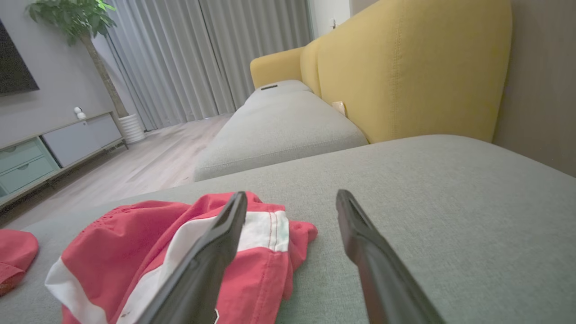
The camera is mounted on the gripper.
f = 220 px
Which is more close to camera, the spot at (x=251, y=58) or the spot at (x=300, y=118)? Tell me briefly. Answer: The spot at (x=300, y=118) sits closer.
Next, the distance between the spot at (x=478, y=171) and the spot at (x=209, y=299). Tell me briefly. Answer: Close to 37.6 centimetres.
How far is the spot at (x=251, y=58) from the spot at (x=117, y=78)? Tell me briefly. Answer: About 203.7 centimetres.
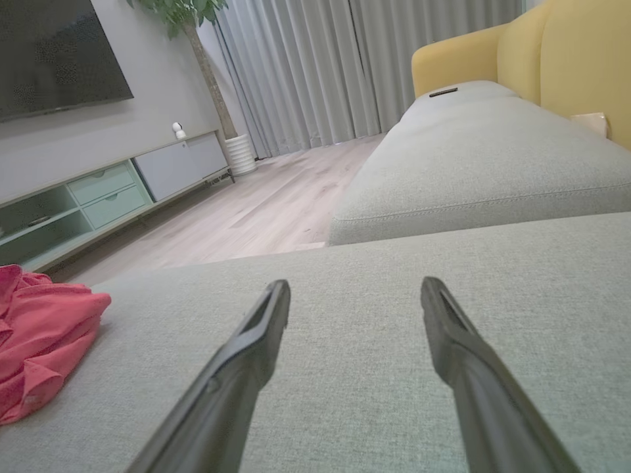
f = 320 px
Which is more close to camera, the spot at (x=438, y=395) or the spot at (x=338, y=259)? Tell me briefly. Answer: The spot at (x=438, y=395) sits closer.
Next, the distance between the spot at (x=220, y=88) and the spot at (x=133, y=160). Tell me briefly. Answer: Close to 180.7 centimetres.
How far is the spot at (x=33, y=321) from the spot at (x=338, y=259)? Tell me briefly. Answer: About 28.9 centimetres.
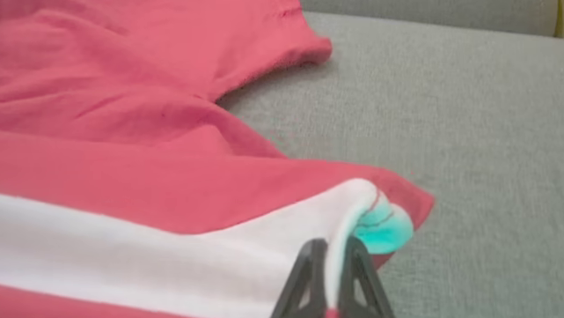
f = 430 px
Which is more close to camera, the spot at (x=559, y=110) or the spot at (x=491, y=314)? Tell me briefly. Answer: The spot at (x=491, y=314) sits closer.
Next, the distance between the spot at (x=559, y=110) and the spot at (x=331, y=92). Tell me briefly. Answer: Close to 13.8 centimetres.
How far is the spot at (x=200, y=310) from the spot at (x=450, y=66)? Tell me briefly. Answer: About 23.8 centimetres.
